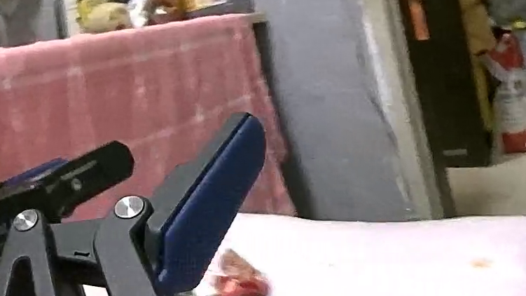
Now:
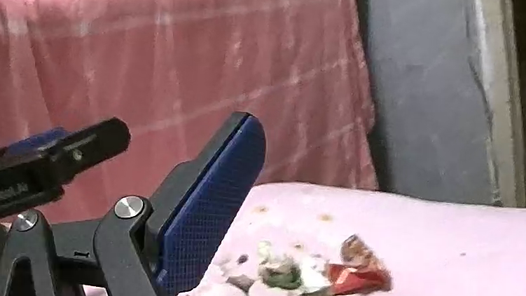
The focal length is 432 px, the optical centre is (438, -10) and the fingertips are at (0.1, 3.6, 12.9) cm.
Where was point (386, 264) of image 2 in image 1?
[264, 275]
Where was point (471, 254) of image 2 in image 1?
[341, 264]
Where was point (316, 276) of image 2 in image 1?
[206, 287]
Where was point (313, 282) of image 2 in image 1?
[203, 292]
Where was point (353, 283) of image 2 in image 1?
[237, 292]
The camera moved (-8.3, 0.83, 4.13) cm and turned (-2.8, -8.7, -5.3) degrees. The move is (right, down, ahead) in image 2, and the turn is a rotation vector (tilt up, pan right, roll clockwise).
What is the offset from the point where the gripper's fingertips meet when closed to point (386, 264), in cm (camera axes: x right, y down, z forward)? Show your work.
Match in image 1: (264, 275)
Lens distortion: too large to triangulate
Depth ≈ 28.6 cm
Right of the camera ≈ -4.1 cm
Down from the camera ≈ 21.4 cm
From the fingertips = (right, down, depth) − fingertips = (-4.1, 21.4, 28.6) − (0.1, 3.6, 12.9) = (-4.2, 17.8, 15.7) cm
Would closing now pinch that exact spot? no
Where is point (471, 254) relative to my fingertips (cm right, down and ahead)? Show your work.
Match in image 1: (341, 264)
Lens distortion: too large to triangulate
Depth ≈ 29.0 cm
Right of the camera ≈ 2.5 cm
Down from the camera ≈ 20.6 cm
From the fingertips = (right, down, depth) − fingertips = (2.5, 20.6, 29.0) − (0.1, 3.6, 12.9) = (2.4, 17.0, 16.1) cm
Would closing now pinch that exact spot? no
